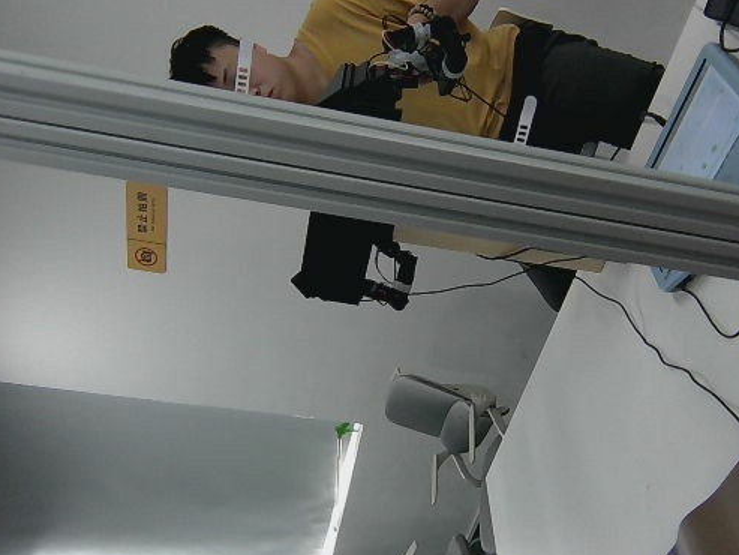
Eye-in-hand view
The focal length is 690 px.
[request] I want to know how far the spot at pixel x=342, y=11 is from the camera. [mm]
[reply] 1539 millimetres
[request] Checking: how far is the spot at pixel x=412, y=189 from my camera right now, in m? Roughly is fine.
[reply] 0.45 metres
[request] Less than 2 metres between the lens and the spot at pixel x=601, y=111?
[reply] yes
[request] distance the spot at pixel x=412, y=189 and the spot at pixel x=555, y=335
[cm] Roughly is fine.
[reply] 107 centimetres
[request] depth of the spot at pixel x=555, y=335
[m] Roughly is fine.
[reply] 1.44 metres
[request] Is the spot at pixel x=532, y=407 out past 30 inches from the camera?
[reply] yes
